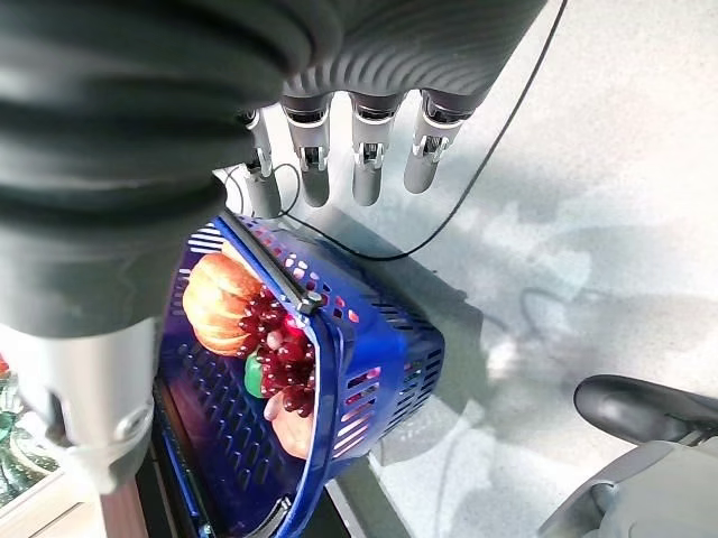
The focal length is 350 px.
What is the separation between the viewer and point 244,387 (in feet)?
1.963

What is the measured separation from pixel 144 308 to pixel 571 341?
1.887 feet

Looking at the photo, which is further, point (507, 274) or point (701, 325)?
point (507, 274)

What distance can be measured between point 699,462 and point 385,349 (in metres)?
0.226

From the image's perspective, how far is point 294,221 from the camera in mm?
897

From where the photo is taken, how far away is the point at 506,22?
6.9cm

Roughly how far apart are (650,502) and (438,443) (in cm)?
47.6

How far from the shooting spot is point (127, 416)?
72 millimetres

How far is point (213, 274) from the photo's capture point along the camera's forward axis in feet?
1.710

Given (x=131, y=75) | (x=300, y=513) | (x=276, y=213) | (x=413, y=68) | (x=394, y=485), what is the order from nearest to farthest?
(x=131, y=75) < (x=413, y=68) < (x=276, y=213) < (x=300, y=513) < (x=394, y=485)

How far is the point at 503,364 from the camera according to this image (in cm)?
56.3

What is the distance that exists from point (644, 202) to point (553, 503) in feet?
1.418

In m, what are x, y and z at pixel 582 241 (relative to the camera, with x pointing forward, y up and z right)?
(0.505, 0.060, 0.337)

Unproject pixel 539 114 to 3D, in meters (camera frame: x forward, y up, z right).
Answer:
(0.553, 0.260, 0.301)

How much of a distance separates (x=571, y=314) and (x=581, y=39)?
40.2cm

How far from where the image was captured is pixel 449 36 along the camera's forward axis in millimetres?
69

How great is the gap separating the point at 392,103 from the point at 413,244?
0.563 meters

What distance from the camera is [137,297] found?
6.0cm

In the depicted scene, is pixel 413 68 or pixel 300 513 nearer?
pixel 413 68

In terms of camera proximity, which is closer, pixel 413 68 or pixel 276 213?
pixel 413 68

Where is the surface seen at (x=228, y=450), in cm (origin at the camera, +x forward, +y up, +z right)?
(49.1, -22.8, -15.7)

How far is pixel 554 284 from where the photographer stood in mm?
524

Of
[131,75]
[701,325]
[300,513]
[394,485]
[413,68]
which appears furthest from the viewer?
[394,485]
